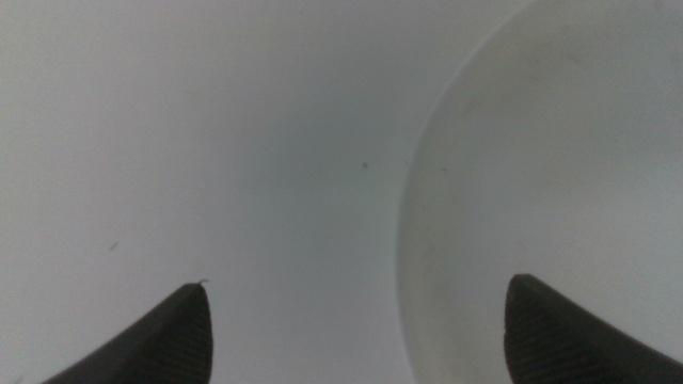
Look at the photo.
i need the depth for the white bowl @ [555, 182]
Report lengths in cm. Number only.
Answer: 16
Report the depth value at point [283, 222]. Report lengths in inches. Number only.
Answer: 7
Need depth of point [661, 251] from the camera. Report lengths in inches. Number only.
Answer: 6
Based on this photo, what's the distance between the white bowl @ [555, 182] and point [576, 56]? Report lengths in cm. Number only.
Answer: 4
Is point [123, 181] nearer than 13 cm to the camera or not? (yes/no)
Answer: no
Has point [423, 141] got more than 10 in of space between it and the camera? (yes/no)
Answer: no
